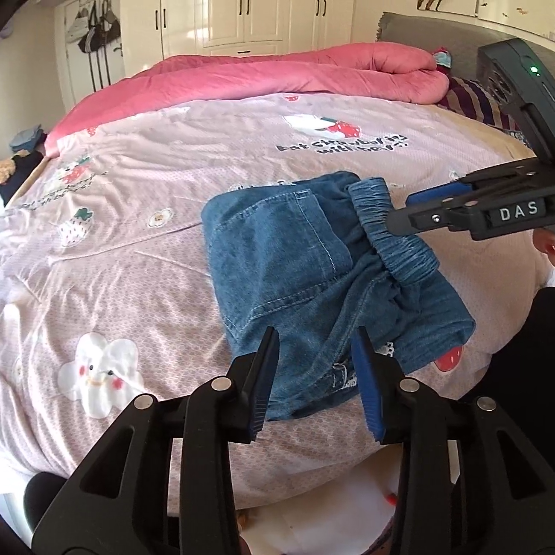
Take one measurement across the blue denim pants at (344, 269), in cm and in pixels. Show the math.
Real size ≈ 14.7 cm
Edge pixels: (223, 324), (417, 237)
Size in pixels = √((417 - 223)² + (324 - 237)²) = 213 px
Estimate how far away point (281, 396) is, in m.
0.136
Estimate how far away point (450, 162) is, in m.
0.410
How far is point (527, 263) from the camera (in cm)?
26.1
